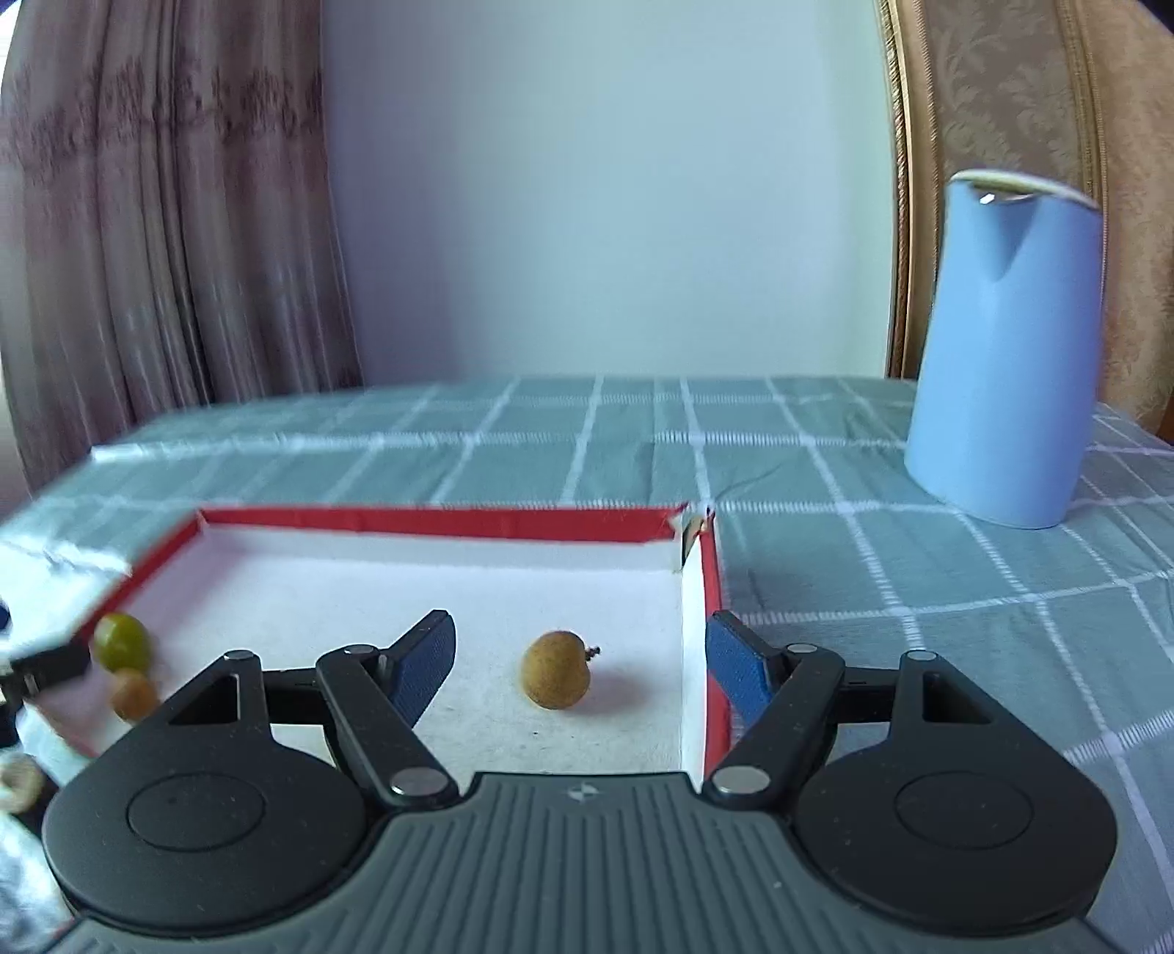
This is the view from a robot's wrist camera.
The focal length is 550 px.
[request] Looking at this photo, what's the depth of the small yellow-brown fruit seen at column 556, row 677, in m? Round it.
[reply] 0.20 m
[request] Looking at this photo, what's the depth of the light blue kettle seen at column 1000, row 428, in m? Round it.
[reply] 0.28 m
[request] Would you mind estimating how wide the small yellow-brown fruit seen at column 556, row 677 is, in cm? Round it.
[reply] 3 cm
